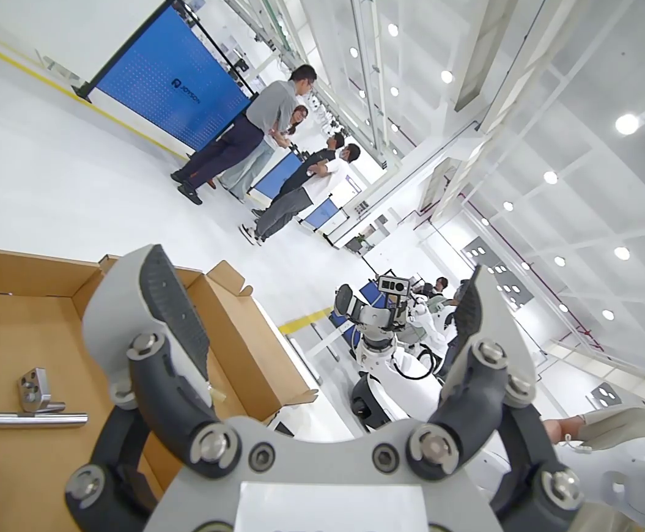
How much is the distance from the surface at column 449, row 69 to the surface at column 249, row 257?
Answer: 12.0 ft
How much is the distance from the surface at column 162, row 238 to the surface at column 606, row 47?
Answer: 13.8 ft
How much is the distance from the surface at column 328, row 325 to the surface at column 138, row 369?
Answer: 11.7 ft
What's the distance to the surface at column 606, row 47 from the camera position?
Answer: 7.8 ft
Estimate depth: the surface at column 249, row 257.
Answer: 9.5 ft
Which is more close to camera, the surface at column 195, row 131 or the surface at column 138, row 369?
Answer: The surface at column 138, row 369
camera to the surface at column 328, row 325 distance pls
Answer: 11.7 ft
